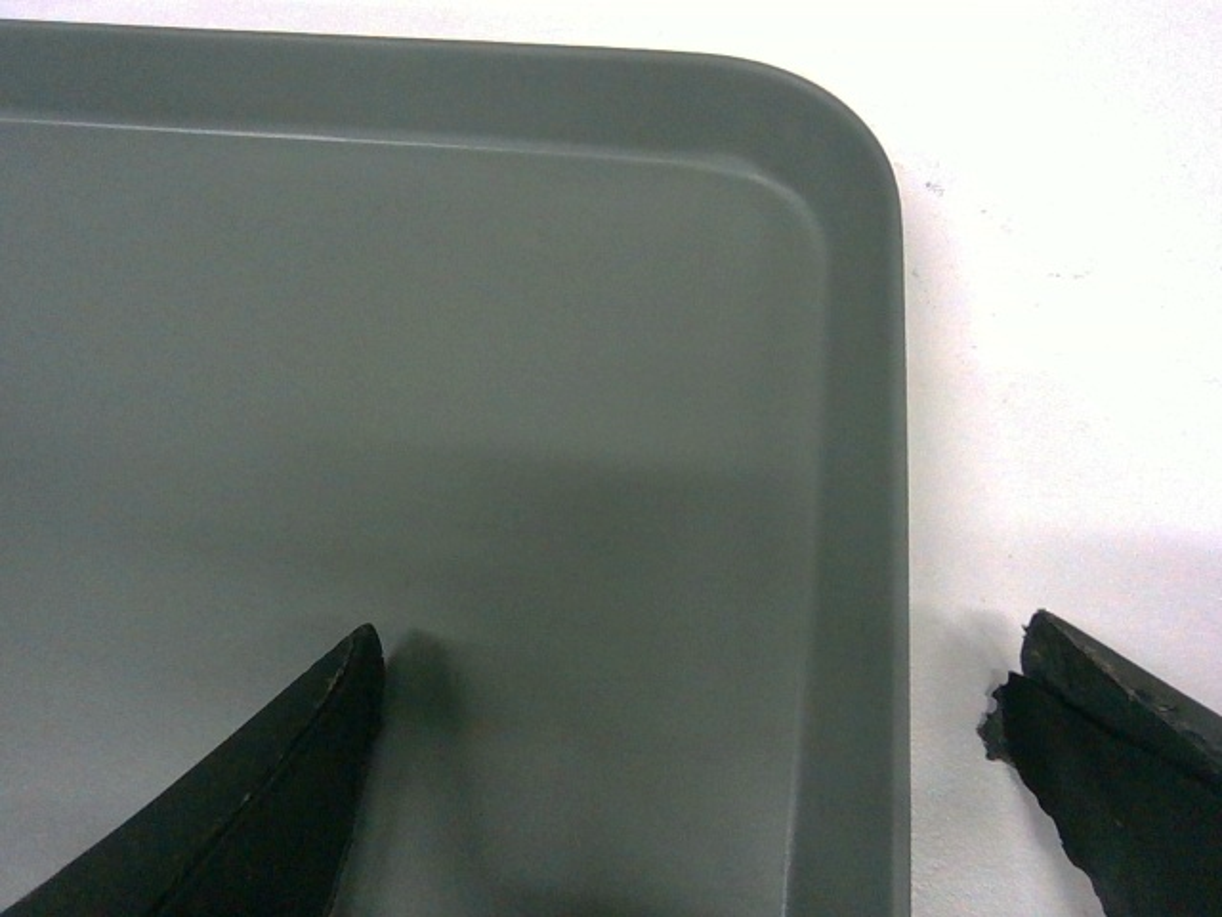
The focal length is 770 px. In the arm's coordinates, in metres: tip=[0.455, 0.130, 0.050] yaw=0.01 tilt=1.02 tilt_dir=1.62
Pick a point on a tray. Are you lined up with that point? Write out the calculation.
Tray: at (493, 348)
Spot straight below the gripper: (690, 644)
Error right in the picture: about -0.031 m
Error up in the picture: about 0.048 m
Picture right, in the arm's axes = (cos(yaw), sin(yaw)) = (cos(0.01), sin(0.01)) = (1.000, 0.010)
Picture up, in the arm's axes = (-sin(yaw), cos(yaw)) = (-0.010, 1.000)
Move = error right * picture right + error up * picture up = -0.031 * (1.000, 0.010) + 0.048 * (-0.010, 1.000) = (-0.031, 0.048) m
Goal = tip + move = (0.455, 0.130) + (-0.031, 0.048) = (0.424, 0.178) m
Length of the move = sqrt((-0.031)^2 + 0.048^2) = 0.057 m
Lined up (within 0.02 m)? 0.057 >= 0.02, so no
